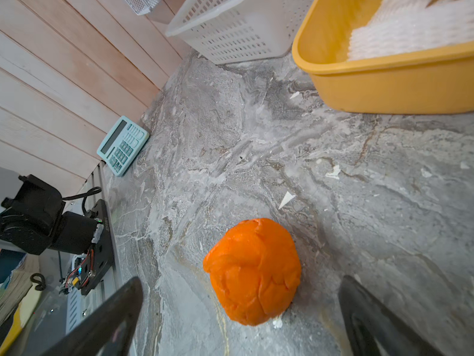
For reaching the calculator, does the orange at [251, 263] go up or down in the picture?
up
Would a finger opening of 4 cm be too small for the orange at [251, 263]? Return a boolean.
true
The orange at [251, 263] stays put; if you carried the calculator there, would you move it right or left across the image?
right
